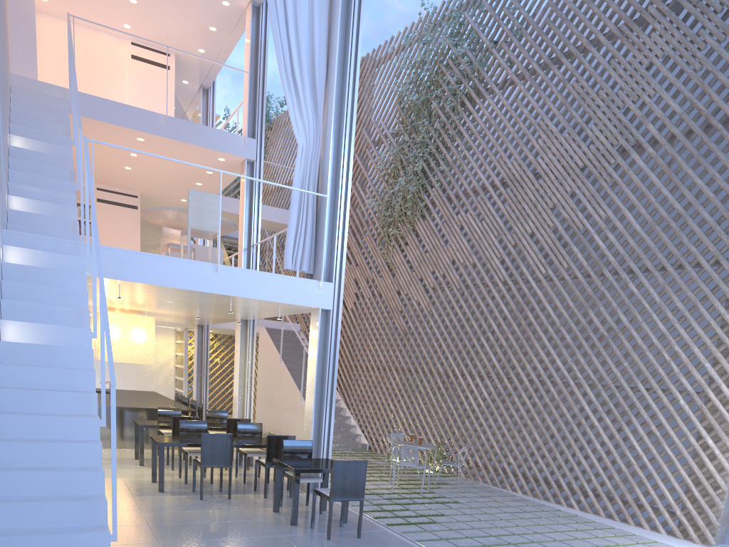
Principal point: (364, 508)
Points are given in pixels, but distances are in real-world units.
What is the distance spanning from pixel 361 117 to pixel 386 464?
155 inches

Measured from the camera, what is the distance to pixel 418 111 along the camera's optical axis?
5644 millimetres

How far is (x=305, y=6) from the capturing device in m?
3.44

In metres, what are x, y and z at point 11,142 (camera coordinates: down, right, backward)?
(-2.36, -2.27, -3.77)

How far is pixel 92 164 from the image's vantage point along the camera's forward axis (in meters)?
3.01

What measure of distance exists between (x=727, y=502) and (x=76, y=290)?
3.85m

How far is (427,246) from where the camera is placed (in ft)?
18.2

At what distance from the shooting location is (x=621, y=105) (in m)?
3.88

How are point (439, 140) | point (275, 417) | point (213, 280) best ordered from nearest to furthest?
point (213, 280), point (439, 140), point (275, 417)

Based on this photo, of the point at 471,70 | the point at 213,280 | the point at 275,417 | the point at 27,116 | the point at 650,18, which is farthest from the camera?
the point at 275,417

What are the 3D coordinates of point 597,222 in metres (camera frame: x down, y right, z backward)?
(-2.00, 1.62, -4.08)

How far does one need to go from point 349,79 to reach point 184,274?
156cm

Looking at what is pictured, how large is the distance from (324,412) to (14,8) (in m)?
3.86

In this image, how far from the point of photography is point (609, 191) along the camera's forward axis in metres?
3.99

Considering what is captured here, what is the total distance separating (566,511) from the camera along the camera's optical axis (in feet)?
14.1

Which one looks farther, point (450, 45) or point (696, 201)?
point (450, 45)

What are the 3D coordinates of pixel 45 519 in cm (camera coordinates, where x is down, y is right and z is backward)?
(4, -115, -212)

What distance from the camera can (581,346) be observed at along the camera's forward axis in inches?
170

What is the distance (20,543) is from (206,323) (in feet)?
16.4

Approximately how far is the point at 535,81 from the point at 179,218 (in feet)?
9.56

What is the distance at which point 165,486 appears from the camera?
391 centimetres

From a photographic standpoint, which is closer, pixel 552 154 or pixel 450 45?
pixel 552 154
